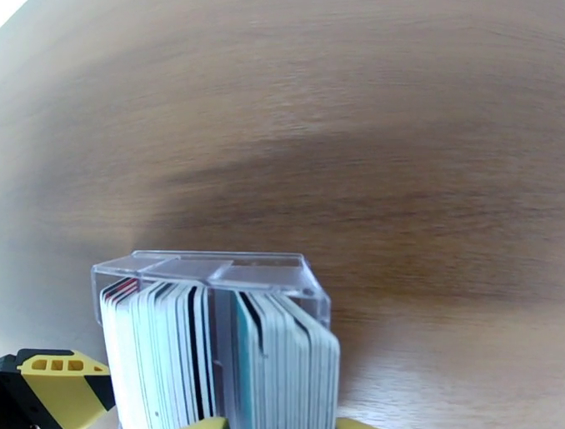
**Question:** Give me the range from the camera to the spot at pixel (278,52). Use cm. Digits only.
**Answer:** 15.1

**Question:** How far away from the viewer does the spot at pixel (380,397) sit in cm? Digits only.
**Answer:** 13.2

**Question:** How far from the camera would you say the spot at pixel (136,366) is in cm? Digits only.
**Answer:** 8.9

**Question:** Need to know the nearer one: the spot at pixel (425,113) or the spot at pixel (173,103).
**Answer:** spot at pixel (425,113)

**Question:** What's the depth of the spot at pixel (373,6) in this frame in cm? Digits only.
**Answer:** 13.8

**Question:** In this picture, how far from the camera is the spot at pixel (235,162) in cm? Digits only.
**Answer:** 15.7

